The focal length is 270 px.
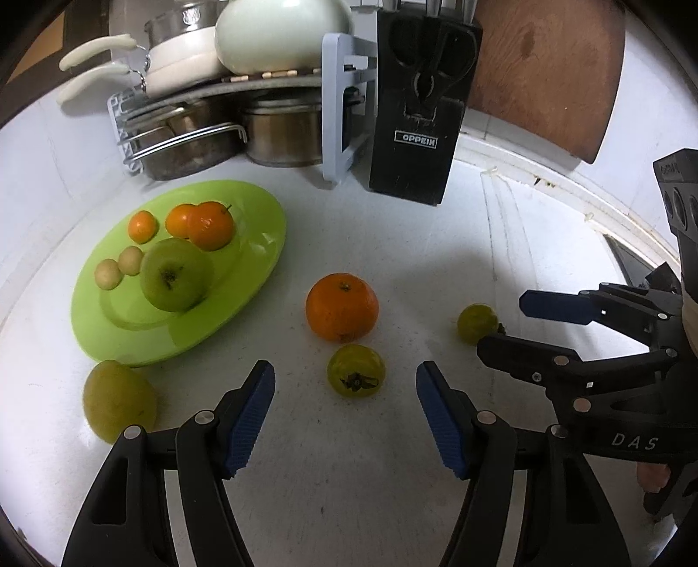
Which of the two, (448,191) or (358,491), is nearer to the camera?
(358,491)

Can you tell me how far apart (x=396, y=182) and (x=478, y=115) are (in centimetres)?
23.1

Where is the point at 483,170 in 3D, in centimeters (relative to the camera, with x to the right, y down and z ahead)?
(22.2, -20.2, 35.9)

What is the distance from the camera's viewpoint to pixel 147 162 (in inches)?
11.21

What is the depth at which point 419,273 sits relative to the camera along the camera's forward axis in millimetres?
206

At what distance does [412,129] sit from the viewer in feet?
0.72

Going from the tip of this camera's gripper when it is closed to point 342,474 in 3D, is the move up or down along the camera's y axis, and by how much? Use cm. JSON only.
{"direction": "down", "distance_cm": 5.8}

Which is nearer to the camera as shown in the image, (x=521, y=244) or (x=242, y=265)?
(x=242, y=265)

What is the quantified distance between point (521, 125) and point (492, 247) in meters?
0.23

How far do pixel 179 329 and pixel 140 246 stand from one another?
141 millimetres

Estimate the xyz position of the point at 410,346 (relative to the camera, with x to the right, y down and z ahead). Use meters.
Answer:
(0.041, 0.032, 0.167)

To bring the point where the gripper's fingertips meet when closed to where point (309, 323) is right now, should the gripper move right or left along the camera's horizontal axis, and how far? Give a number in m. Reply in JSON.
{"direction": "left", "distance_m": 0.022}

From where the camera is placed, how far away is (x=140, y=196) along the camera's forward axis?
292mm

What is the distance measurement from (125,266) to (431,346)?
0.26m

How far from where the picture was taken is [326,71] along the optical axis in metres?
0.17

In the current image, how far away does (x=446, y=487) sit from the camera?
0.362 feet

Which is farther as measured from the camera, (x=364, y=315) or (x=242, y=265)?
(x=242, y=265)

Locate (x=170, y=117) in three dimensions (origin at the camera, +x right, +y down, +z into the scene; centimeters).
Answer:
(-22.8, -23.1, 23.4)

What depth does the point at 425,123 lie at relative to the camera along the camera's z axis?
212 millimetres

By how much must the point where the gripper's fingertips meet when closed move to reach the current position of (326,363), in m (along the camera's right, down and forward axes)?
(-0.012, 0.006, 0.027)

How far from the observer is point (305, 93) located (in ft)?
0.81

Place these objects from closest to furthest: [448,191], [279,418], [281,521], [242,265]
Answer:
[281,521] → [279,418] → [242,265] → [448,191]

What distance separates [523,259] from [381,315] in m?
0.17

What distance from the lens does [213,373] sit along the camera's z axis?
0.15 m

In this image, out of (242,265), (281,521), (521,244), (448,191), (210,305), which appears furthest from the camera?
(448,191)

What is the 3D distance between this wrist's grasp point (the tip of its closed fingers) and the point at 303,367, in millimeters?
36

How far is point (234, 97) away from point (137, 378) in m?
0.38
